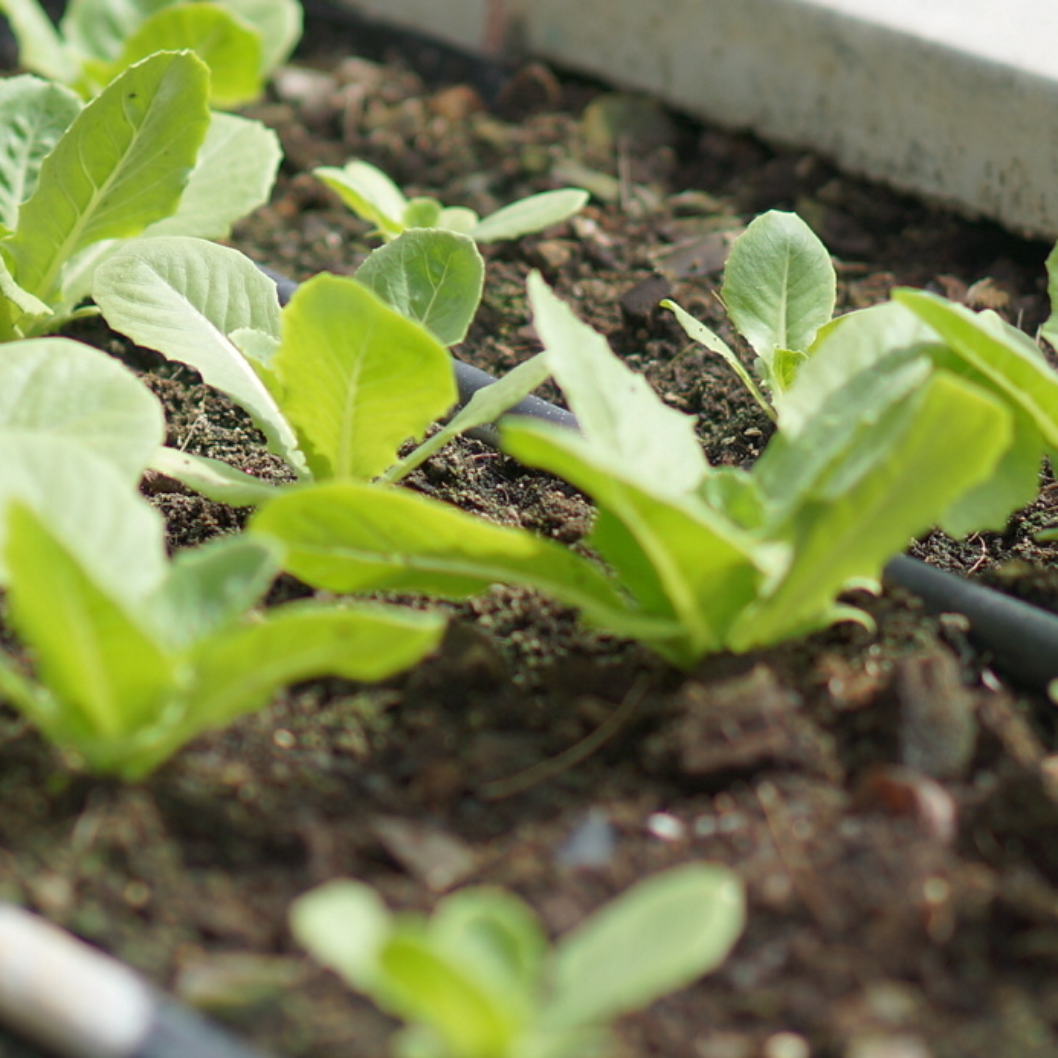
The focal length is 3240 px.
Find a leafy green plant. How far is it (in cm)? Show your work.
Position in the image: (672, 509)
Edges: (255, 532), (994, 467)
Size in pixels = √((994 - 255)² + (532 - 467)²) = 742 px
Real size ≈ 16.3 cm
Depth = focal length × real size / size in pixels = 3240 × 16.3 / 742 = 71.2 cm
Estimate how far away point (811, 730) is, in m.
0.708
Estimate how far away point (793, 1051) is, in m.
0.628
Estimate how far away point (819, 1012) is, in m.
0.631
